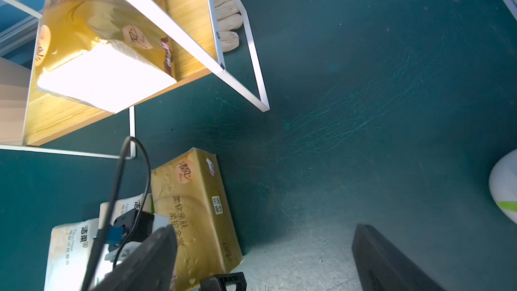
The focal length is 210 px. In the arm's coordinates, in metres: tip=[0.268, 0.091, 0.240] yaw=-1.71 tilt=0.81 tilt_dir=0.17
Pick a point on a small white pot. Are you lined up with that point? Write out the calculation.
Small white pot: at (510, 178)
Where the gripper would land if it went straight down: (311, 209)
Error right in the image ≈ 0.199 m
Error up in the image ≈ 0.034 m
Image right, in the arm's axes = (cos(yaw), sin(yaw)) = (cos(-1.71), sin(-1.71)) = (-0.139, -0.990)
Image up, in the arm's axes = (-sin(yaw), cos(yaw)) = (0.990, -0.139)
Move = error right × image right + error up × image up = 0.199 × (-0.139, -0.990) + 0.034 × (0.990, -0.139) = (0.006, -0.202) m
Goal = tip + move = (0.268, 0.091) + (0.006, -0.202) = (0.274, -0.111) m
Length of the move = √(0.006² + (-0.202)²) = 0.202 m
Lined up (within 0.02 m)? 0.202 ≥ 0.02, so no
